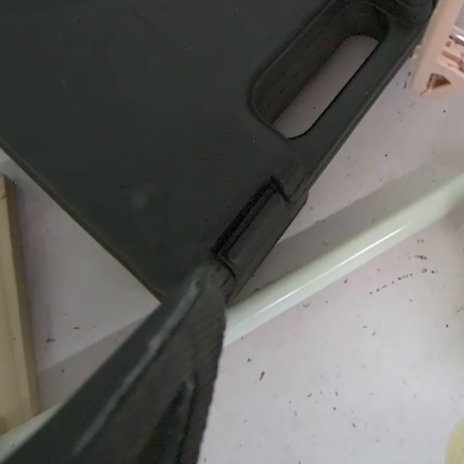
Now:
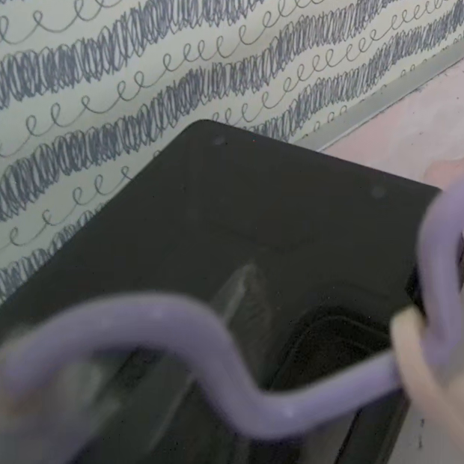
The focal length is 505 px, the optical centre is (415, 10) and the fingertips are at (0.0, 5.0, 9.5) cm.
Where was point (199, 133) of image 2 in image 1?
out of view
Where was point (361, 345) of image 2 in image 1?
[384, 11]
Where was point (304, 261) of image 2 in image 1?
out of view
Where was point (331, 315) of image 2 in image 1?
out of view
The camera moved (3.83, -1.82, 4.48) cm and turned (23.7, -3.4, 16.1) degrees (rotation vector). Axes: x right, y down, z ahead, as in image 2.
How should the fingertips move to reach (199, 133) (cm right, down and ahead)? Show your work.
Same point in image 1: out of view, so can't triangulate
Estimated depth ≈ 31.2 cm
Right of the camera ≈ -13.3 cm
Down from the camera ≈ 7.1 cm
From the fingertips = (right, down, depth) − fingertips = (-13.3, 7.1, 31.2) − (0.0, 5.0, 9.5) = (-13.3, 2.1, 21.7) cm
If I closed now, would that point be between the fingertips? no
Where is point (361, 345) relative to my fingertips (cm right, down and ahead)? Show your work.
Same point in image 1: (384, 11)
Lens distortion: small, but non-square pixels can throw off triangulation
Estimated depth ≈ 21.3 cm
Right of the camera ≈ -2.3 cm
Down from the camera ≈ 13.3 cm
From the fingertips = (right, down, depth) − fingertips = (-2.3, 13.3, 21.3) − (0.0, 5.0, 9.5) = (-2.3, 8.3, 11.8) cm
If I closed now, would that point be between the fingertips? no
